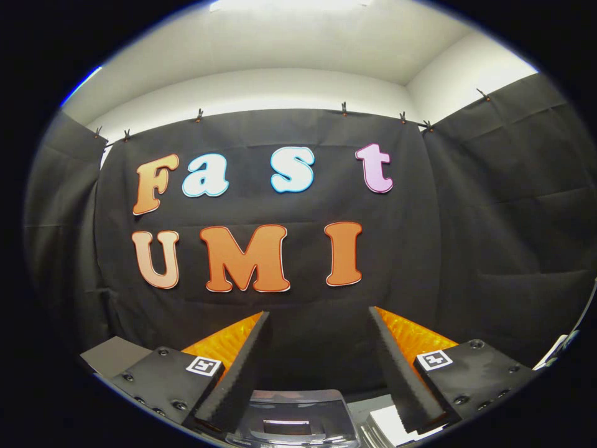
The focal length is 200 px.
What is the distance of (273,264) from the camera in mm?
831

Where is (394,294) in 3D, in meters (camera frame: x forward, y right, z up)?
(0.843, 0.464, -0.399)

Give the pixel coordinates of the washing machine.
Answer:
[294, 416]

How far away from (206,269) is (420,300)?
3.522 ft

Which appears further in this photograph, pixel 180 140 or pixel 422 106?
pixel 422 106

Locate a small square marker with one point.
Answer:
(204, 366)

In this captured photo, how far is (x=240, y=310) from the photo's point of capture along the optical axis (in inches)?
31.36

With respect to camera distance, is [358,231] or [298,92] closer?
[358,231]

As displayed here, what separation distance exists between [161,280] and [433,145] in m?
1.77

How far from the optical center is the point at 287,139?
0.92 metres

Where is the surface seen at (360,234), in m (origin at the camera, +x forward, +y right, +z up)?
(0.874, 0.278, -0.056)

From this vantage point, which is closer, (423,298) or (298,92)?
(423,298)

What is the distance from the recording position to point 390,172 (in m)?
0.93

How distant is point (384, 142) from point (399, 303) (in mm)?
998

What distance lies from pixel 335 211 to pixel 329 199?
0.07 m

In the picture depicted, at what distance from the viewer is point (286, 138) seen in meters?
0.92

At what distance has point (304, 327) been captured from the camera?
800mm

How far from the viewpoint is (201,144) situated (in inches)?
34.97

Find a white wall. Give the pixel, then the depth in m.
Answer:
[262, 87], 1.004 m

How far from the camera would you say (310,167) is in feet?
2.96
